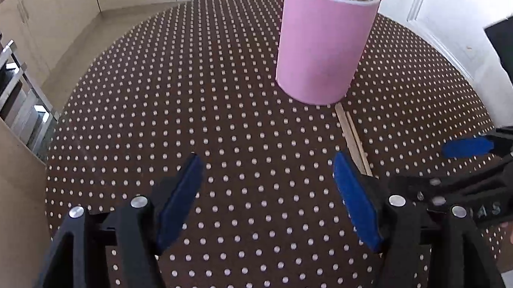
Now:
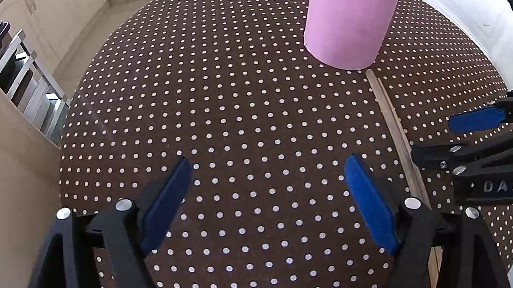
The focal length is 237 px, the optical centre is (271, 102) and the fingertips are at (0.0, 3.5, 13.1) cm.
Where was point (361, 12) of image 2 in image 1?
[329, 51]
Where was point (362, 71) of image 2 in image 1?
[331, 106]
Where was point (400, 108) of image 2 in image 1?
[368, 143]
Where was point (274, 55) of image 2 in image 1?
[245, 90]
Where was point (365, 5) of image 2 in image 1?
[333, 44]
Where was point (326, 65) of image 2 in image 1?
[295, 100]
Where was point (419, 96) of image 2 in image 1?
[389, 129]
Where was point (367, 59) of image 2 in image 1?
[336, 95]
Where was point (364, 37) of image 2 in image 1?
[331, 75]
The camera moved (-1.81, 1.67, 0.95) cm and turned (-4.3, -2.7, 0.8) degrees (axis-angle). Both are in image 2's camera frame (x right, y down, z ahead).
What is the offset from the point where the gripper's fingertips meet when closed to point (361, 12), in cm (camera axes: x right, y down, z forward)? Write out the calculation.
Same point in image 1: (329, 51)
Lens distortion: too large to triangulate
Depth by eye ≈ 17.7 cm
Right of the camera ≈ 7.5 cm
Down from the camera ≈ -7.5 cm
From the fingertips = (right, down, depth) - fingertips = (7.5, -7.5, 17.7) - (0.0, 3.5, 13.1) = (7.5, -11.0, 4.6) cm
Between the fingers? no
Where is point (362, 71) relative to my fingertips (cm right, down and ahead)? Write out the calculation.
Same point in image 1: (331, 106)
Lens distortion: too large to triangulate
Depth by eye ≈ 22.9 cm
Right of the camera ≈ 9.4 cm
Down from the camera ≈ -3.2 cm
From the fingertips = (right, down, depth) - fingertips = (9.4, -3.2, 22.9) - (0.0, 3.5, 13.1) = (9.4, -6.7, 9.8) cm
Between the fingers? no
